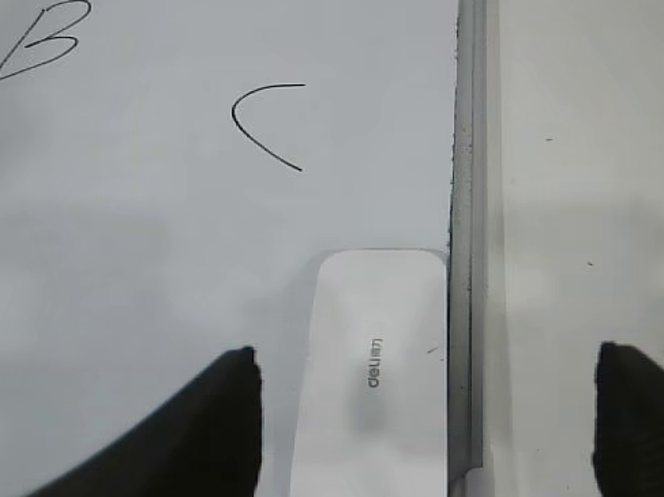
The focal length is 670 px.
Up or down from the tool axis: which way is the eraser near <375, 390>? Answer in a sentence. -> It's down in the gripper's frame.
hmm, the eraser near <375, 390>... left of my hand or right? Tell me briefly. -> Left, as far as I can tell.
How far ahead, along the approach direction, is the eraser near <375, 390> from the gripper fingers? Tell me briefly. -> Close to 12.5 centimetres.
